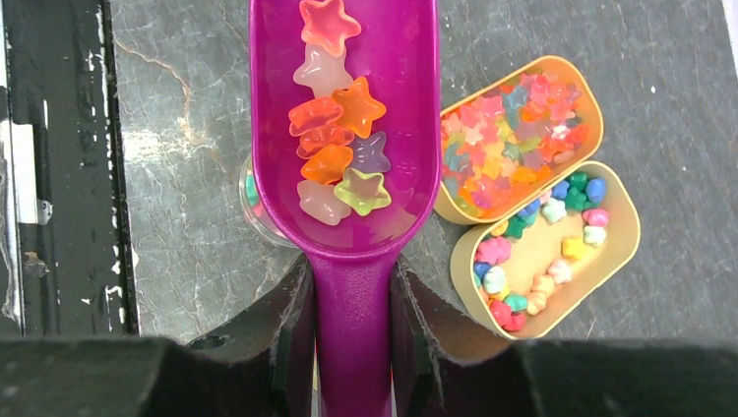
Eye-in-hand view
Question: Could you tell me how far apart the spot at pixel (538, 286) and the spot at pixel (528, 15) really are? A rough figure will do.
Answer: 280 millimetres

Question: Given 100 millimetres, is the spot at pixel (48, 2) nearer the camera than that? True or false?
Answer: false

Question: distance camera the spot at pixel (102, 131)
A rough figure will do.
Answer: 305 millimetres

